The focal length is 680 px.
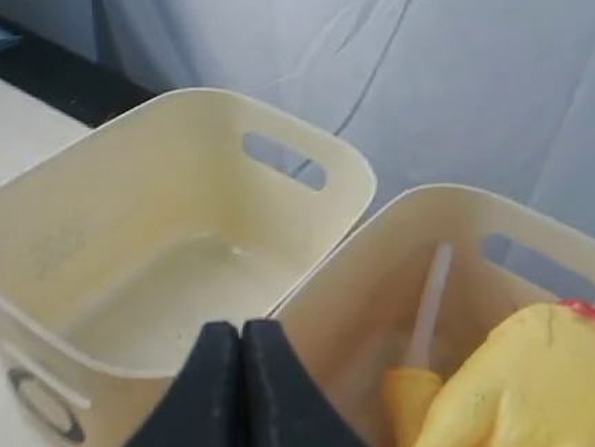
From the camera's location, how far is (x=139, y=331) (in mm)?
509

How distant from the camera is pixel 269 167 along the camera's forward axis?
53.0cm

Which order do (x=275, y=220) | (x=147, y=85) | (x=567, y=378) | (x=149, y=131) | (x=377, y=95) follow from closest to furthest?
1. (x=567, y=378)
2. (x=149, y=131)
3. (x=275, y=220)
4. (x=377, y=95)
5. (x=147, y=85)

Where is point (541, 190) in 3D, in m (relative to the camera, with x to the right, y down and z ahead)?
(0.205, -0.028, 0.599)

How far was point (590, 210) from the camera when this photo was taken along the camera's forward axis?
1.911ft

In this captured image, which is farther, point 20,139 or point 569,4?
point 20,139

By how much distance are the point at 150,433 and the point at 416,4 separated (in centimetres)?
54.7

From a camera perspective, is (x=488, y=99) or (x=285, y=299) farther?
(x=488, y=99)

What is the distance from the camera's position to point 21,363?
0.369 meters

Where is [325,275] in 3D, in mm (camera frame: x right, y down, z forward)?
(15, 29, 386)

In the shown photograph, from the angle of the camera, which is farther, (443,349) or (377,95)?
(377,95)

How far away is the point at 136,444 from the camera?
0.259 ft

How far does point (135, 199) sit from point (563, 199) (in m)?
0.353

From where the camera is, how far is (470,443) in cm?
38.5

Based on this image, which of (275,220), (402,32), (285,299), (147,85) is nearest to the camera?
(285,299)

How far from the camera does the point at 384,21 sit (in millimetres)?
602

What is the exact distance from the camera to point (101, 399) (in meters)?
0.335

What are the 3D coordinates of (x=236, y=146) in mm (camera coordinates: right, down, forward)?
(-48, -61, 533)

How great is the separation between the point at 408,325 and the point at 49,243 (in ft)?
0.888

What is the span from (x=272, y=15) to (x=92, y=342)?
0.373m

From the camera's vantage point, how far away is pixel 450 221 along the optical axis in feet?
1.545

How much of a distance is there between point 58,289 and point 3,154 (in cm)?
23.6

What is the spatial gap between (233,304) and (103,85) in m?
0.707
